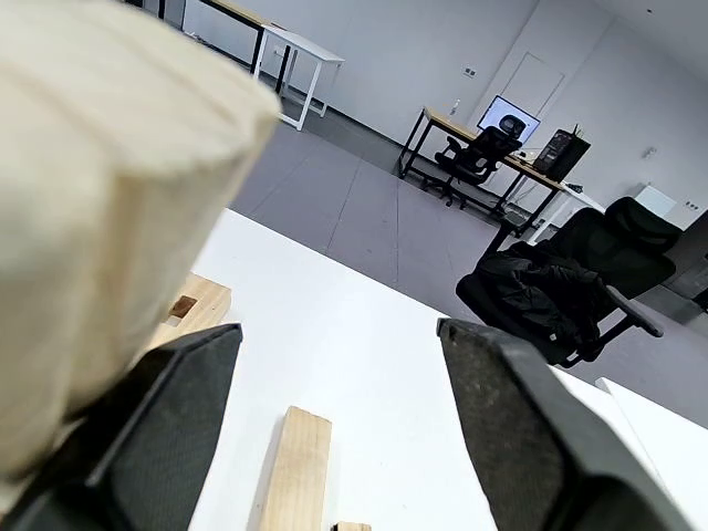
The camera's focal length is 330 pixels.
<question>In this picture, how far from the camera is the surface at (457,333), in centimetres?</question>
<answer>9 cm.</answer>
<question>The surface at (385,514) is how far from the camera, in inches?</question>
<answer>About 9 in from the camera.</answer>
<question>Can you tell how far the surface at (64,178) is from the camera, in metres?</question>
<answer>I'd say 0.04 m.</answer>
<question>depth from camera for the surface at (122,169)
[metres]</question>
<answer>It's about 0.05 m away.</answer>
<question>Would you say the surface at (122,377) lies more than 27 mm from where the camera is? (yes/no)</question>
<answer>Yes.</answer>
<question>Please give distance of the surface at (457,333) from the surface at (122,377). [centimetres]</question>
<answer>Around 8 cm, point to point.</answer>
